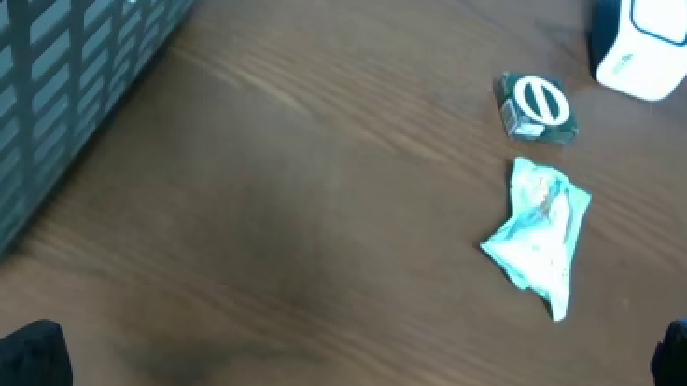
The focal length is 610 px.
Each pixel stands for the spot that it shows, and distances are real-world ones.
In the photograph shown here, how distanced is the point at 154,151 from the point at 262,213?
88 millimetres

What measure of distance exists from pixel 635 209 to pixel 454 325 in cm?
23.1

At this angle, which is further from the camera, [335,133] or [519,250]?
[335,133]

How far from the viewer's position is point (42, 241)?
37.7 centimetres

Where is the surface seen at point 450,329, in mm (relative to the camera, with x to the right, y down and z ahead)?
(75, 94, 430)

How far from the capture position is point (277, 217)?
1.421 feet

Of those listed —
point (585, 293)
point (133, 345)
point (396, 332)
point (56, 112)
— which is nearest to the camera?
point (56, 112)

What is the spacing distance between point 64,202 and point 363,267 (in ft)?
0.664

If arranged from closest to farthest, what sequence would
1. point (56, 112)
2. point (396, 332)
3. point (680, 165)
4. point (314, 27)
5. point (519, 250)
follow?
point (56, 112), point (396, 332), point (519, 250), point (314, 27), point (680, 165)

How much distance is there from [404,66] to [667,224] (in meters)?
0.280

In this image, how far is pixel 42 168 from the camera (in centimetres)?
31.8

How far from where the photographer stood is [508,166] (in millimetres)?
524

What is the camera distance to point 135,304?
375mm

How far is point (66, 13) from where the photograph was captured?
241 mm

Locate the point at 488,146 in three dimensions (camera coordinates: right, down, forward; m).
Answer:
(0.128, -0.042, 0.531)

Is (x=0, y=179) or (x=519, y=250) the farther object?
(x=519, y=250)

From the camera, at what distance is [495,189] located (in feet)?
1.665

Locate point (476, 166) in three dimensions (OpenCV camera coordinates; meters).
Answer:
(0.113, -0.023, 0.513)

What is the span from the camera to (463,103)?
0.549 m

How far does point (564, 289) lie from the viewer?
45.1 cm

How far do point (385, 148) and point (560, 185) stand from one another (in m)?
0.145

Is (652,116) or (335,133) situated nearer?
(335,133)

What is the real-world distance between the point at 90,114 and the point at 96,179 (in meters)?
0.070
